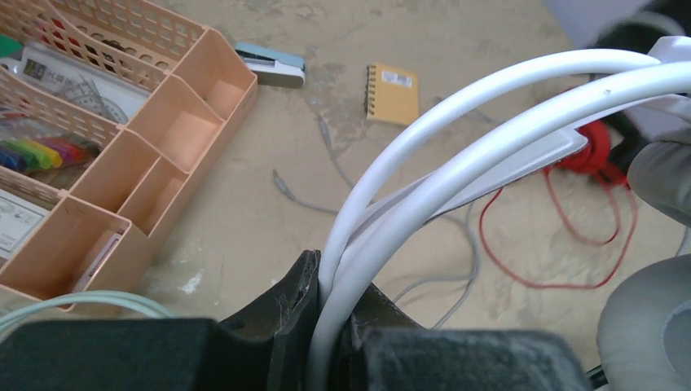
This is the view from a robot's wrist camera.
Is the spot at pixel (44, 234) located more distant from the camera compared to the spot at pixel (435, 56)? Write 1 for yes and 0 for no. 0
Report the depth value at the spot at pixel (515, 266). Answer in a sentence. The distance from the camera to the spot at pixel (515, 266) is 47.6 cm.
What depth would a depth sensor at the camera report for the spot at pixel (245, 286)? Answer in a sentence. Looking through the camera, the spot at pixel (245, 286) is about 39.2 cm away.
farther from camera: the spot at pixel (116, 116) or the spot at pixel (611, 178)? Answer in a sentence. Between the spot at pixel (116, 116) and the spot at pixel (611, 178), the greater distance from the camera belongs to the spot at pixel (611, 178).
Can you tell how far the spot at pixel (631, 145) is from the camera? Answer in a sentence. The distance between the lens and the spot at pixel (631, 145) is 52.2 cm.
